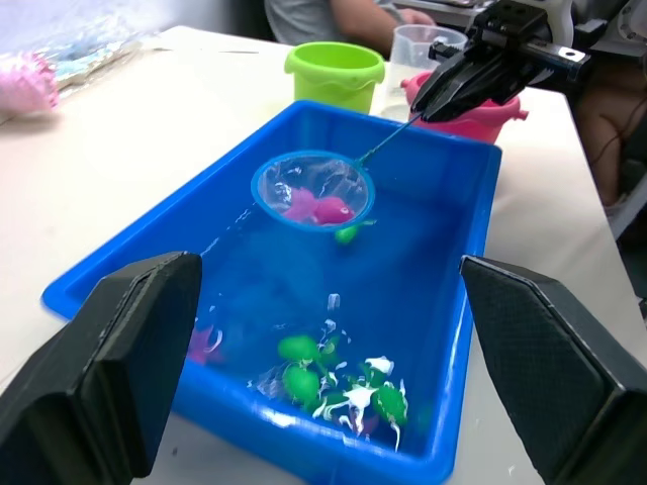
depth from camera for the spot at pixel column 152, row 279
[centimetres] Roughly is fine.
7 centimetres
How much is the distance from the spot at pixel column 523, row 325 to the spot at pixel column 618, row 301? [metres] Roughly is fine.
0.34 metres
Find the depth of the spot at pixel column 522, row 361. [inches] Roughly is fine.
3 inches
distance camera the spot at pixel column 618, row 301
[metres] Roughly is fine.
0.33 metres
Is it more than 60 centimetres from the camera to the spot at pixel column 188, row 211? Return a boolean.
False
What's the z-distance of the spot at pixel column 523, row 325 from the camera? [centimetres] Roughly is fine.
7 centimetres
